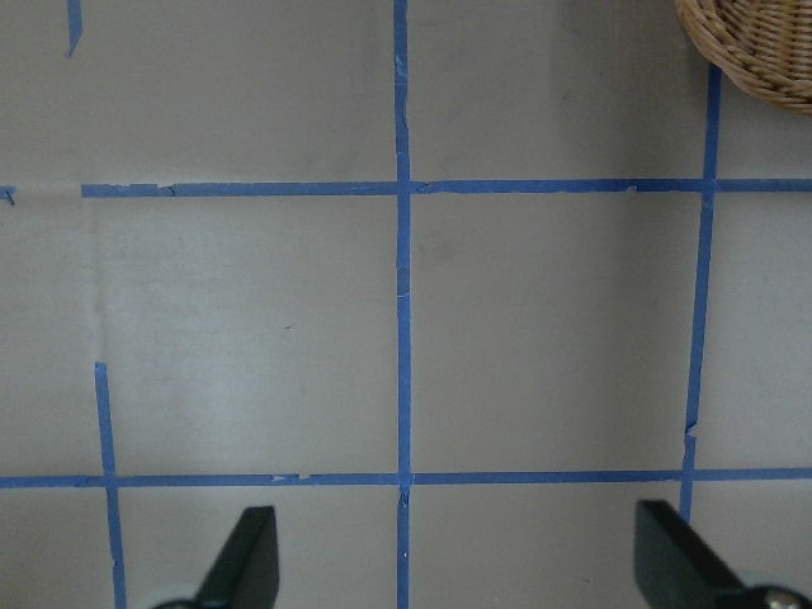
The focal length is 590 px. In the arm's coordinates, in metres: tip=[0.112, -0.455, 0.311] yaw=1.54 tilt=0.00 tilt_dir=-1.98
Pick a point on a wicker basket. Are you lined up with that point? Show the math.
Wicker basket: at (756, 38)
Where the gripper would land: (426, 341)
Error right in the image ≈ 0.247 m
Error up in the image ≈ 0.224 m
Image right, in the arm's axes = (cos(yaw), sin(yaw)) = (cos(1.54), sin(1.54)) = (0.031, 1.000)
Image up, in the arm's axes = (-sin(yaw), cos(yaw)) = (-1.000, 0.031)
Move = error right · image right + error up · image up = 0.247 · (0.031, 1.000) + 0.224 · (-1.000, 0.031) = (-0.216, 0.254) m
New position = tip + move = (0.112, -0.455) + (-0.216, 0.254) = (-0.104, -0.201) m
Length of the move = √((-0.216)² + 0.254²) = 0.333 m
Lined up (within 0.02 m)? 0.333 ≥ 0.02, so no
